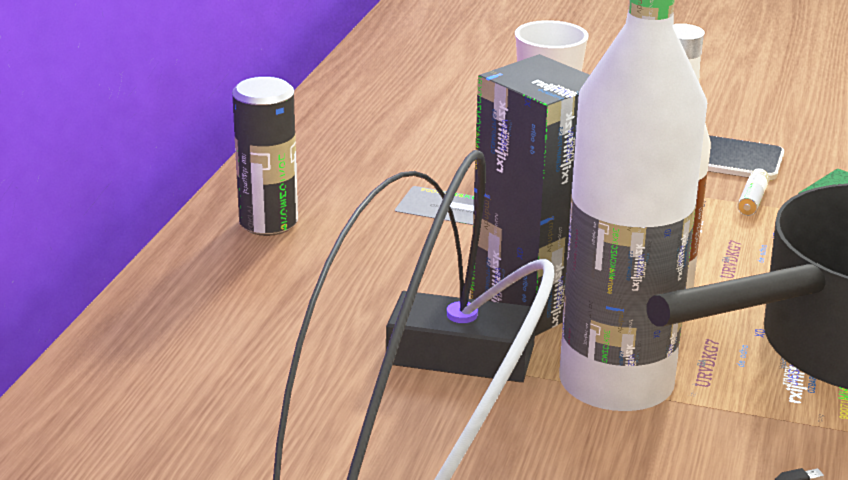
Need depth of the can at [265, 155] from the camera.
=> 128.6 centimetres
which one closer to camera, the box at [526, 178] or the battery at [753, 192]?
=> the box
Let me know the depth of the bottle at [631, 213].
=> 102.3 centimetres
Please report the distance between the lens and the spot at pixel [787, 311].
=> 114.8 centimetres
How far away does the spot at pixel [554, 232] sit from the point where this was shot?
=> 115.4 centimetres
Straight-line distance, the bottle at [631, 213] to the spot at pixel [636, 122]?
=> 6.8 centimetres
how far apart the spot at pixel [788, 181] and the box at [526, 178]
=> 41.0 centimetres
